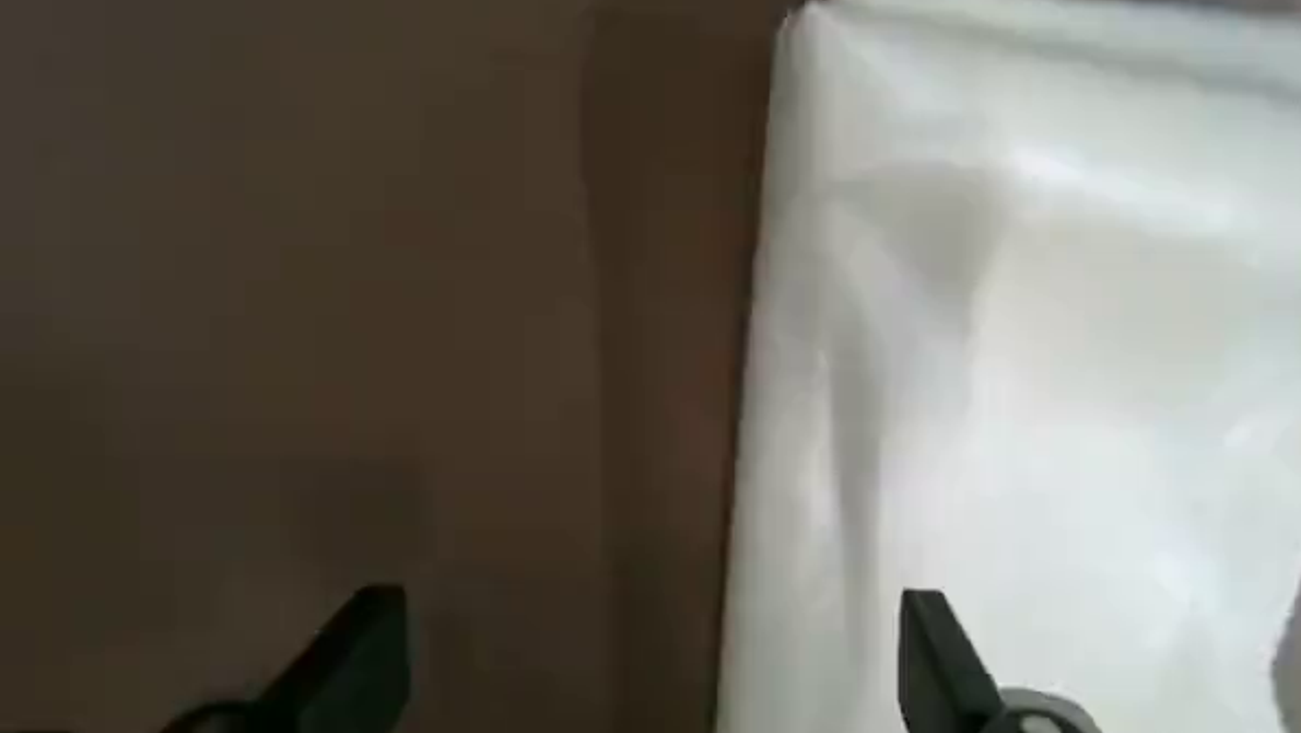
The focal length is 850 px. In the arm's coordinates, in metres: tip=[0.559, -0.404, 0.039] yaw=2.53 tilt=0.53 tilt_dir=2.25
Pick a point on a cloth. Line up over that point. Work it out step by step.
Cloth: at (1050, 359)
Spot straight below the gripper: (585, 517)
Offset right in the image ≈ 0.098 m
Offset up in the image ≈ 0.032 m
Image right, in the arm's axes = (cos(yaw), sin(yaw)) = (cos(2.53), sin(2.53)) = (-0.819, 0.574)
Image up, in the arm's axes = (-sin(yaw), cos(yaw)) = (-0.574, -0.819)
Move = offset right × image right + offset up × image up = 0.098 × (-0.819, 0.574) + 0.032 × (-0.574, -0.819) = (-0.099, 0.030) m
New position = tip + move = (0.559, -0.404) + (-0.099, 0.030) = (0.460, -0.374) m
Distance to move = √((-0.099)² + 0.030²) = 0.103 m
Lined up to begin with (within 0.02 m)? 0.103 ≥ 0.02, so no
